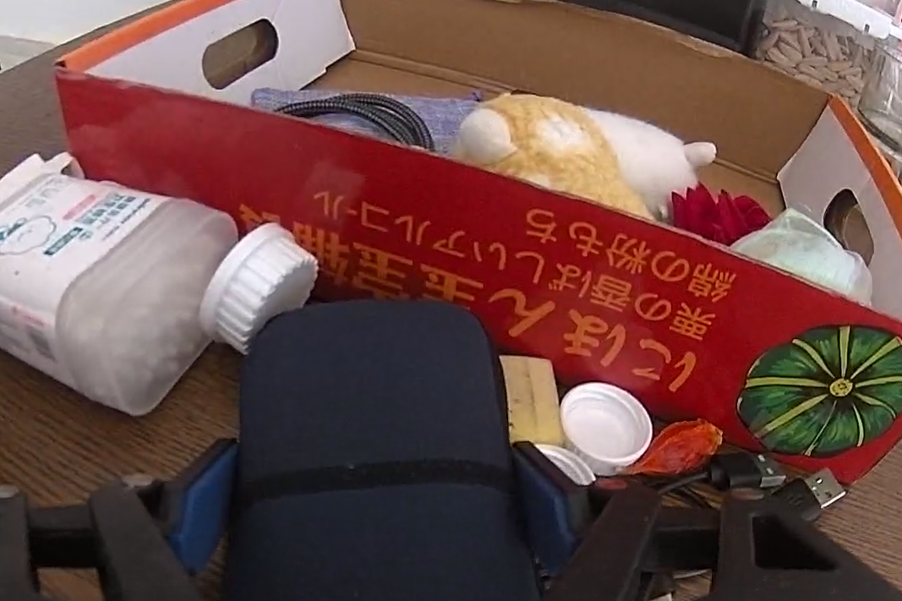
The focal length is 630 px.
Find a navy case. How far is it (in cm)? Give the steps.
Pixel: (374, 412)
Edge pixels: (236, 473), (512, 458)
Apparent size = √((512 - 236)² + (473 - 458)²) = 276 px
True size ≈ 6.5 cm
Distance from the camera = focal length · true size / apparent size = 630 · 6.5 / 276 = 14.8 cm
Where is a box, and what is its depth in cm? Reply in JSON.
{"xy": [459, 218], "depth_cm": 17.4}
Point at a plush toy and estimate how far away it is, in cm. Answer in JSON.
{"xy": [560, 150], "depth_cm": 20.9}
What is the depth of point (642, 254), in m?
0.157
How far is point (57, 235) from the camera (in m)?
0.175
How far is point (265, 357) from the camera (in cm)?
17.1
